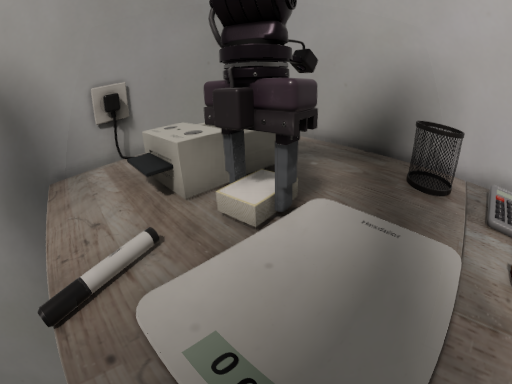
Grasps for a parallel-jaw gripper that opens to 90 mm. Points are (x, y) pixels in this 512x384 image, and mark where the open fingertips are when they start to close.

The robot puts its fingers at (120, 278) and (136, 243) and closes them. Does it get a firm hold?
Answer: No

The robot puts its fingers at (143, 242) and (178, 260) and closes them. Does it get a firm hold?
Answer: No

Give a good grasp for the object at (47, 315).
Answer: [[89, 264], [130, 289]]

